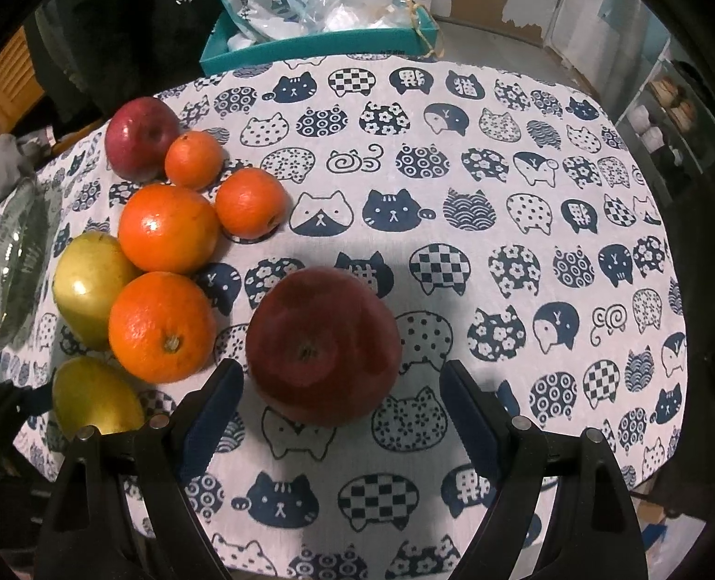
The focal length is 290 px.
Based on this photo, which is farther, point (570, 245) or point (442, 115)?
point (442, 115)

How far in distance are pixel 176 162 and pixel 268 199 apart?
8.6 cm

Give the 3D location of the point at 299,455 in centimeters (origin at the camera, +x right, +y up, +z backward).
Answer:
(-3.0, -8.9, -13.3)

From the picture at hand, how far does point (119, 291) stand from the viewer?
0.12 metres

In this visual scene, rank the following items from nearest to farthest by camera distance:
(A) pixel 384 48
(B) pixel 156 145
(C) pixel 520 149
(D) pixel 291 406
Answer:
(D) pixel 291 406, (B) pixel 156 145, (C) pixel 520 149, (A) pixel 384 48

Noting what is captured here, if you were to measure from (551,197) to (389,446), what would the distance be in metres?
0.22

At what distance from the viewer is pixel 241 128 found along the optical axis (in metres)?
0.20

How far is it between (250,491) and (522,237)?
237 millimetres

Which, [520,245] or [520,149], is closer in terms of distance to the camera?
[520,245]

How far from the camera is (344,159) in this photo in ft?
0.65

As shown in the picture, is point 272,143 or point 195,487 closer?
point 195,487

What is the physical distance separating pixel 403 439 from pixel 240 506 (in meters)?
0.10

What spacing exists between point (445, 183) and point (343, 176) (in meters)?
0.07

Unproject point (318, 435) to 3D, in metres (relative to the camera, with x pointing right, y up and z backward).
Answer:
(-0.020, -0.079, -0.139)

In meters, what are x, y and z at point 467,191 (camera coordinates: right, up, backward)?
(0.080, 0.071, -0.189)

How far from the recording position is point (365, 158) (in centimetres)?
19.7

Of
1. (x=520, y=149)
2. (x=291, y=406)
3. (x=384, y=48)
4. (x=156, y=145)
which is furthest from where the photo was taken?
(x=384, y=48)

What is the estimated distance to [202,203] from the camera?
14.2 centimetres

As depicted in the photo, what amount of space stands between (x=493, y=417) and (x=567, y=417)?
12.0cm

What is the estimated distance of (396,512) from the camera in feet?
0.38

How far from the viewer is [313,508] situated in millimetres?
116

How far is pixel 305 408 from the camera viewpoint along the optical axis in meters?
0.11

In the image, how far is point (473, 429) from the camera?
8.2 cm
